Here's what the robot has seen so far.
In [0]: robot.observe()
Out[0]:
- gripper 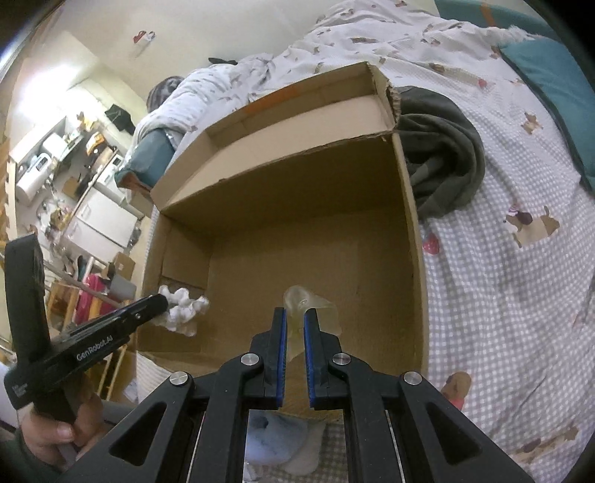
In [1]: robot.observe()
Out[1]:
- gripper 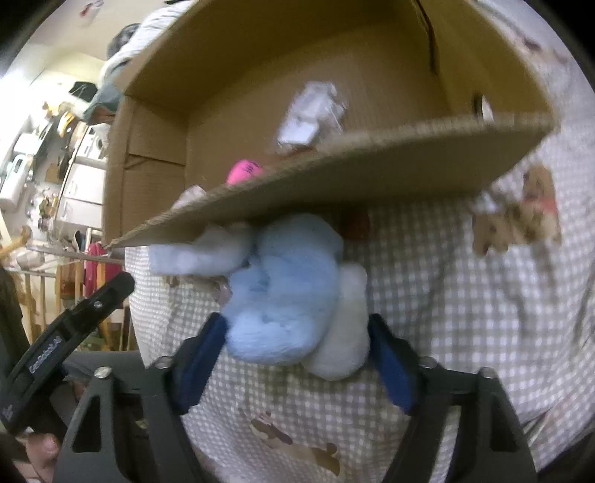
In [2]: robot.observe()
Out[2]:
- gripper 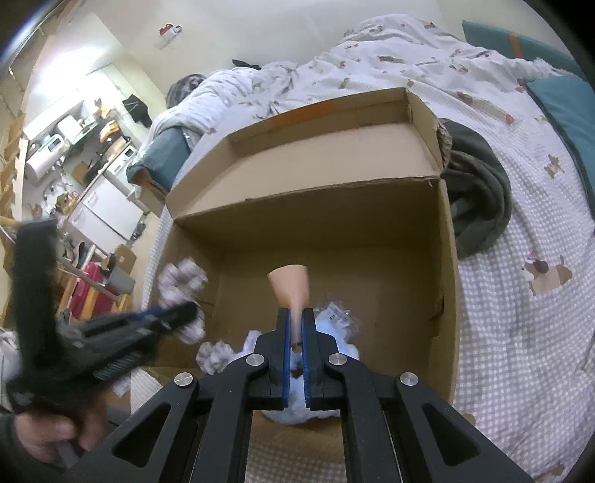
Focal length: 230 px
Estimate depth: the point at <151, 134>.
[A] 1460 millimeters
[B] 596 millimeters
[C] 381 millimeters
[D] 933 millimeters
B
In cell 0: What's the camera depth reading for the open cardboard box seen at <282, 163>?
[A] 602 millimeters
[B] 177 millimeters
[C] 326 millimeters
B
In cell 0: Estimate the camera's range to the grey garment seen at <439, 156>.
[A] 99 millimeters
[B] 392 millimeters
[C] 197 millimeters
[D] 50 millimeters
C
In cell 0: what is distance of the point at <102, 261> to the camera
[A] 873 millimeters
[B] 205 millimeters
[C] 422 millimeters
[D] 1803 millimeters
D
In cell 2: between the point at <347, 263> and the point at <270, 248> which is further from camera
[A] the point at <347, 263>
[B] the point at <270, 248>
B
